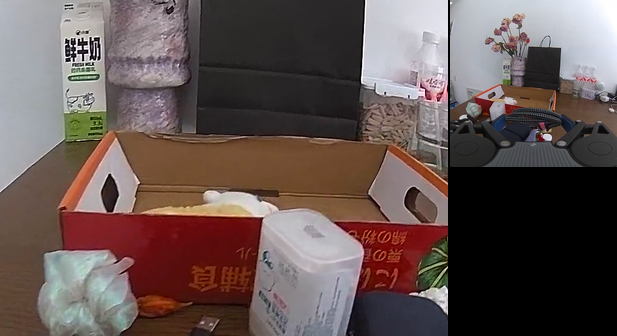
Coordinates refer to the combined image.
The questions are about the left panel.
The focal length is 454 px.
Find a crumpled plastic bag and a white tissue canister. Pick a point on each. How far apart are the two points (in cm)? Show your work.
Crumpled plastic bag: pixel (86, 296), depth ~ 25.7 cm
White tissue canister: pixel (307, 293), depth ~ 22.8 cm
Difference in the image plane ~ 12.0 cm
Depth difference = 25.7 - 22.8 = 2.9 cm
Distance = sqrt(difference in the image plane**2 + depth difference**2) = sqrt(12.0**2 + 2.9**2) = 12.3 cm
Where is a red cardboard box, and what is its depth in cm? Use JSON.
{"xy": [223, 246], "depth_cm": 29.8}
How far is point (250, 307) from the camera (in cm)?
29.1
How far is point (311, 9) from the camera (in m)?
0.598
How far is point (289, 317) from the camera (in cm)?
24.1
